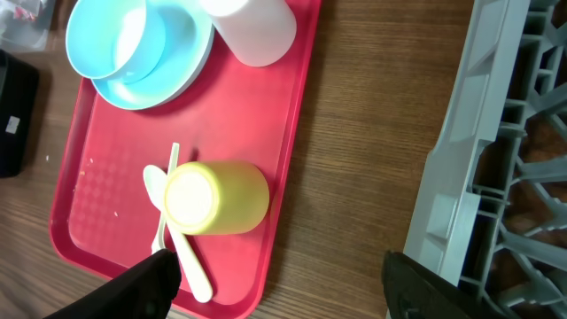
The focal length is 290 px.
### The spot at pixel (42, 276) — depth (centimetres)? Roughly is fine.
38 cm from the camera.

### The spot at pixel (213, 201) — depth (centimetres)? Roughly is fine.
21 cm from the camera.

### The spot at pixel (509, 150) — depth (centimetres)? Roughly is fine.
22 cm from the camera.

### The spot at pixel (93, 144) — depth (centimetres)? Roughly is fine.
37 cm from the camera.

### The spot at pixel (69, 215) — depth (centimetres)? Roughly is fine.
37 cm from the camera.

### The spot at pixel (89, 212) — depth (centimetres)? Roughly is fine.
36 cm from the camera.

